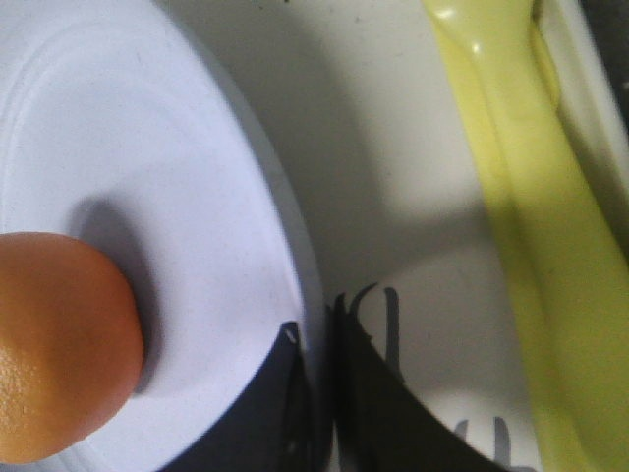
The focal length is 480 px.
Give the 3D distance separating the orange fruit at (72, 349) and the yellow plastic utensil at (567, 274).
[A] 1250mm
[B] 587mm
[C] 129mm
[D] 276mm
C

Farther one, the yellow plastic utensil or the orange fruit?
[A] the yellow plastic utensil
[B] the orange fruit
B

